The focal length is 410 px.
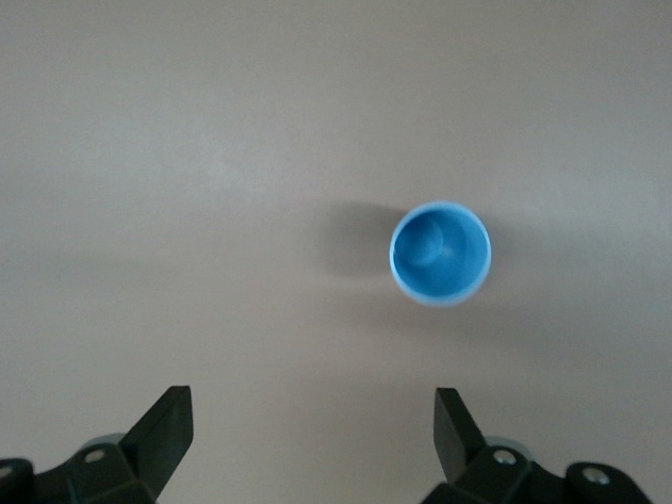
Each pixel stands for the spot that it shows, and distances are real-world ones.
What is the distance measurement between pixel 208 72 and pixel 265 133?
8.4 centimetres

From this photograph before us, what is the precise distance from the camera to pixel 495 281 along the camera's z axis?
0.45m

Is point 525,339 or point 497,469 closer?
point 497,469

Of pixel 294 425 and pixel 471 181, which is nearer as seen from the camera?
pixel 471 181

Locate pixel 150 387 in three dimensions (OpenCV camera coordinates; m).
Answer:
(-0.212, 0.155, 0.469)

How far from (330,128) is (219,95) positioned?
0.12 metres

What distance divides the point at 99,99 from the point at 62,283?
204mm

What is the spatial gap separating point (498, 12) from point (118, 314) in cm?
51.2

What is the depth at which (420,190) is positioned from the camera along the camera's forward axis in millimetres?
435

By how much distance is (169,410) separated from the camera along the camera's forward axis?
5.15 inches

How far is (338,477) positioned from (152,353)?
0.26 meters

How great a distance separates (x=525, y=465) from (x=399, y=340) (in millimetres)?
361

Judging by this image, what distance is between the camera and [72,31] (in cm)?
42.0

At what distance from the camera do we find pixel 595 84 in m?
0.42

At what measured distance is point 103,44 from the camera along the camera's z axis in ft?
1.38

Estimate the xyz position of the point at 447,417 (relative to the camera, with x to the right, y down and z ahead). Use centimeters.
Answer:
(3.5, 5.2, 12.9)

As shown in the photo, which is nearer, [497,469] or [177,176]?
[497,469]

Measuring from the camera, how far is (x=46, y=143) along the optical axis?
1.427 ft

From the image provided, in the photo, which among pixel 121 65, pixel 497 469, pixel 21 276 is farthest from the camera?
pixel 21 276

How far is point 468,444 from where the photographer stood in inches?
4.46

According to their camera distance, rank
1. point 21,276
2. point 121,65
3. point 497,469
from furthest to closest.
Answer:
point 21,276 → point 121,65 → point 497,469

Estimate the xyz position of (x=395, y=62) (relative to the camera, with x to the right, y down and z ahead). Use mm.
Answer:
(60, -192, 418)

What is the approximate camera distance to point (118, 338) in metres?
0.46
